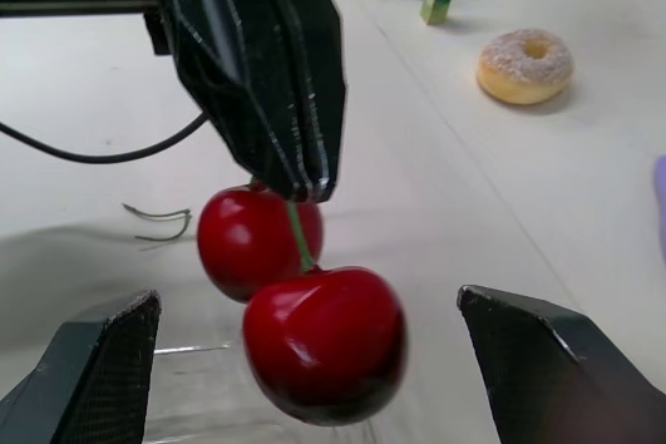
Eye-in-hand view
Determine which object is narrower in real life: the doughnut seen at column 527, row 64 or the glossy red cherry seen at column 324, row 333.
The glossy red cherry.
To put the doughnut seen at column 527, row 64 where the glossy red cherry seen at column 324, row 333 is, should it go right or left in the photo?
Left.
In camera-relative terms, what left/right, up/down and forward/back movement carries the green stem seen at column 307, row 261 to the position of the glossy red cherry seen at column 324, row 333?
0 millimeters right, 12 millimeters down, 29 millimeters back.
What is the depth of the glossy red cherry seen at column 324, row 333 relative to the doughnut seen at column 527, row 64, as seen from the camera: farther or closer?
Closer.
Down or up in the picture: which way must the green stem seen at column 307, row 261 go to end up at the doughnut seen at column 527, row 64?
Up.
